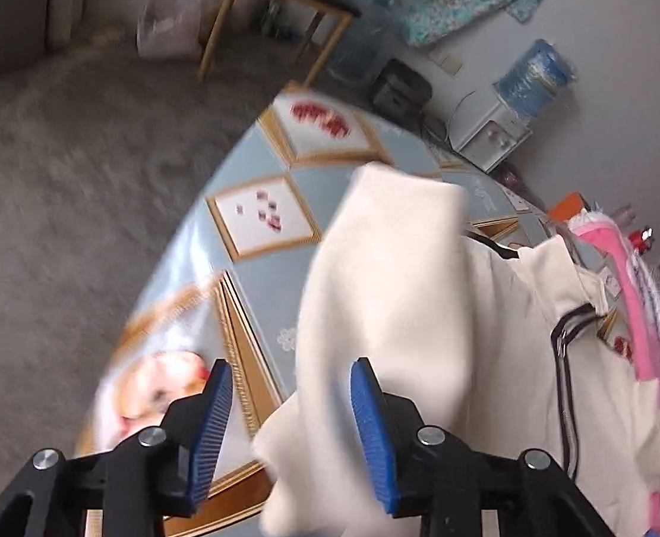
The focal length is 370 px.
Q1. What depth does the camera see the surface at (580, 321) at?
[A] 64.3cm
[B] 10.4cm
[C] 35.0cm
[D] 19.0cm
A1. [C]

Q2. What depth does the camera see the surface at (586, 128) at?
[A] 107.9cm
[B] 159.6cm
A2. [B]

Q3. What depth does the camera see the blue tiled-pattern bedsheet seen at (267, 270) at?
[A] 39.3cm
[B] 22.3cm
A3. [B]

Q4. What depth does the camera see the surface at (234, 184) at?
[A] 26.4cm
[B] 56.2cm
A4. [A]

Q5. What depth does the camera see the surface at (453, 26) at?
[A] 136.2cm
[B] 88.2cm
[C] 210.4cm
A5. [A]

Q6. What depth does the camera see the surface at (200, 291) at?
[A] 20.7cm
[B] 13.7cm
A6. [A]

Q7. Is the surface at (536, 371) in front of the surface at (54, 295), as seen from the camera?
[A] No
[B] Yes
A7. [B]

